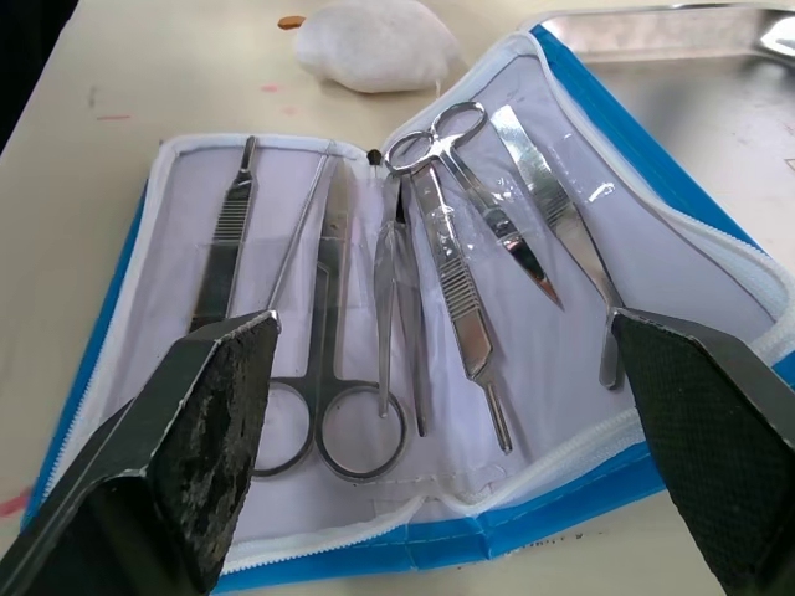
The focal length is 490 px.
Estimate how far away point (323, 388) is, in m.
0.130
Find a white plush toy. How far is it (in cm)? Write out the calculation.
Pixel: (377, 46)
Opposite edges: (295, 46), (458, 46)
Span in pixels = 458 - 295 = 163 px
Actual span: about 9.1 cm
Distance = focal length * actual span / span in pixels = 490 * 9.1 / 163 = 27.4 cm
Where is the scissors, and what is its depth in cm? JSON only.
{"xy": [442, 152], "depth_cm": 16.0}
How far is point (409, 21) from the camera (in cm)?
26.5
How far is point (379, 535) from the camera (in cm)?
10.7
